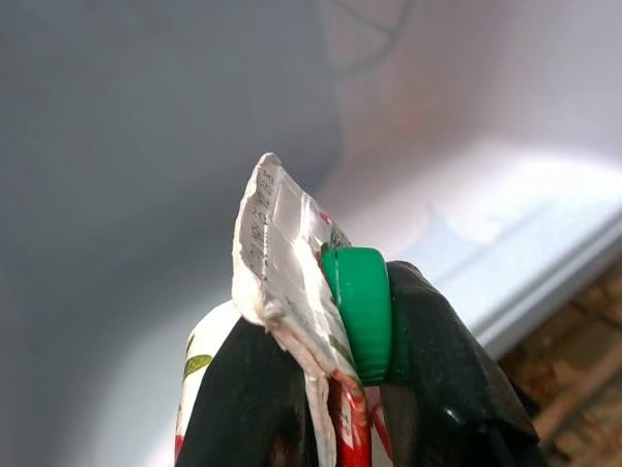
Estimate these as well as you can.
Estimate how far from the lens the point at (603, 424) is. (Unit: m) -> 0.191 meters
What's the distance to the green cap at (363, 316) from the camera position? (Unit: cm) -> 7.3 centimeters
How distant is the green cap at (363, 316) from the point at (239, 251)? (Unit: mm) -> 24 millimeters
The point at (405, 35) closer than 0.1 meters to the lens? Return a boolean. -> False
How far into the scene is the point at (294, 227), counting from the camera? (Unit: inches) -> 3.5 inches
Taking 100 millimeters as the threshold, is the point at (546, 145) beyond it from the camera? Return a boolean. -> True
